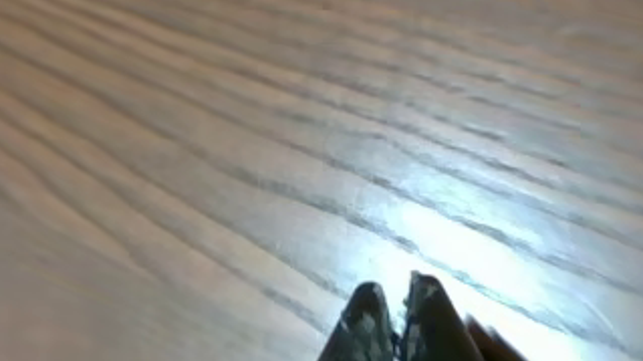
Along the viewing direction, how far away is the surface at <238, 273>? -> Approximately 22.1 cm
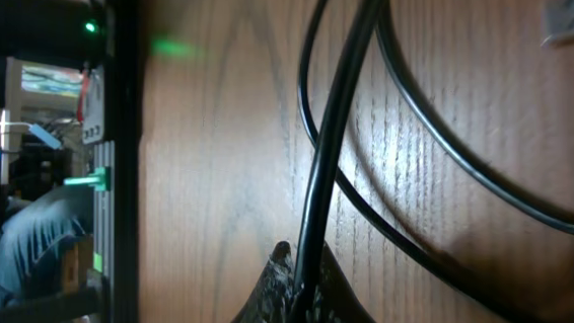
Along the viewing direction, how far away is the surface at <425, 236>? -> Approximately 11.5 cm
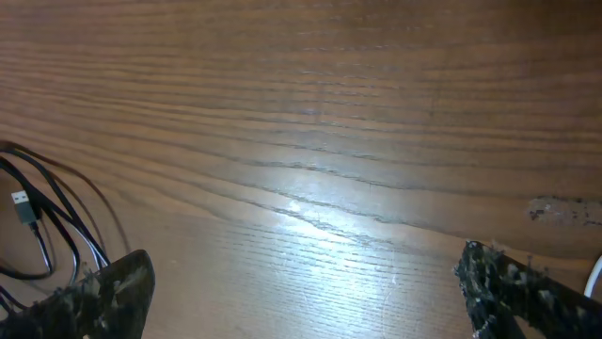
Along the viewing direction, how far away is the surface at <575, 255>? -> Approximately 18.0 cm
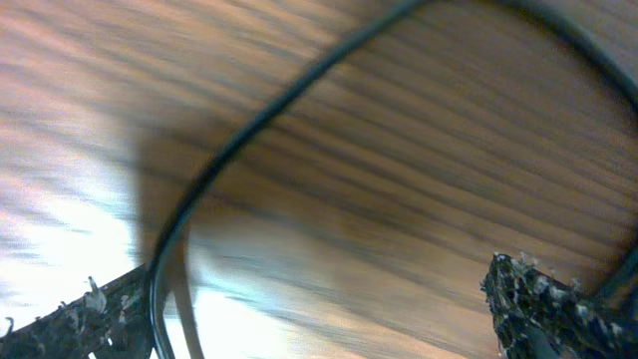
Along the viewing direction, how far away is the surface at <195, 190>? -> Approximately 9.6 cm
